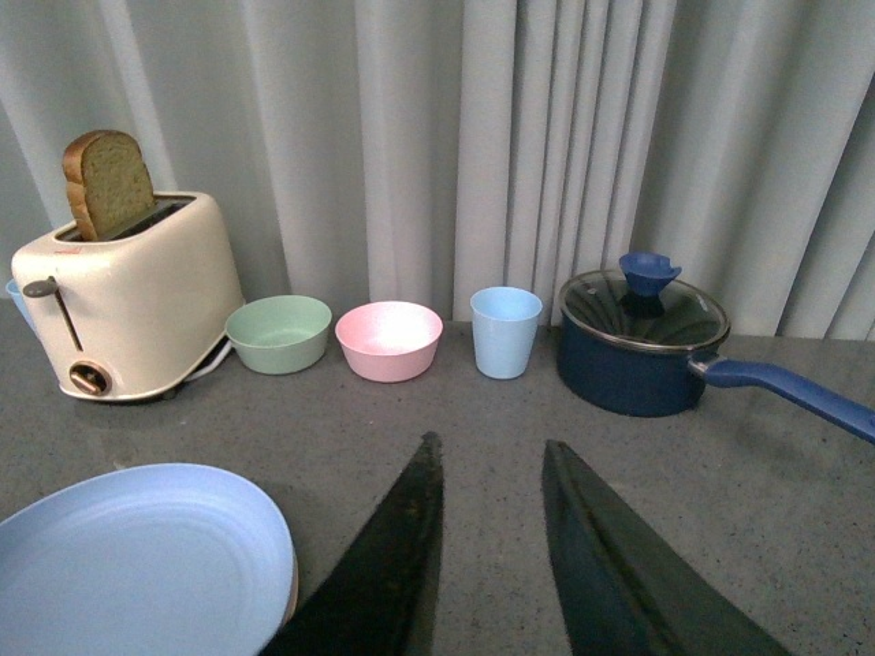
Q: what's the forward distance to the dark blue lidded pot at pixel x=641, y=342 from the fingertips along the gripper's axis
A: 35.6 centimetres.
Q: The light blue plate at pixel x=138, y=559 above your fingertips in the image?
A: No.
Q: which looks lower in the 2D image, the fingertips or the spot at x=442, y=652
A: The spot at x=442, y=652.
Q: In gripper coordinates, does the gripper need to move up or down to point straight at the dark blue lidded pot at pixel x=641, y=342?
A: Down.
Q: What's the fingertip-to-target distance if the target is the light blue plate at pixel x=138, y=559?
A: 37.7 centimetres.
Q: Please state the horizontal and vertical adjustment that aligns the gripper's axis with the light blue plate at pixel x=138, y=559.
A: 21.8 centimetres to the left, 25.6 centimetres down.
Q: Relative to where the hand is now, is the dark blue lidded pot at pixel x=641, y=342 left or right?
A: Right.
